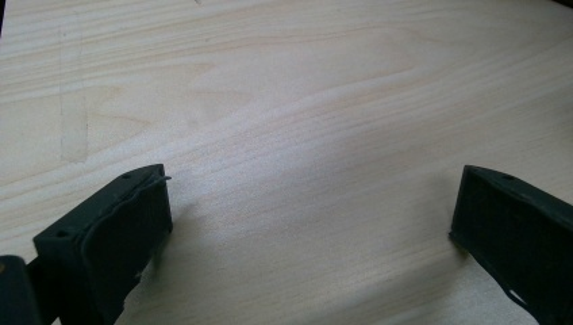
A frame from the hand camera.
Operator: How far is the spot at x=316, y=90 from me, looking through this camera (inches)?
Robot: 4.8 in
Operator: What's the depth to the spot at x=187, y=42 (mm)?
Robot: 135 mm
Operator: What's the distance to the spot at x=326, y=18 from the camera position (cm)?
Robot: 14.2 cm
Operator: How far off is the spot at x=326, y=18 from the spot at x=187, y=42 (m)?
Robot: 0.067 m
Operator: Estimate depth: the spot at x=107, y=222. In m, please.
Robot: 0.060 m
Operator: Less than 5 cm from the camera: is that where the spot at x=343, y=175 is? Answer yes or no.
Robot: no
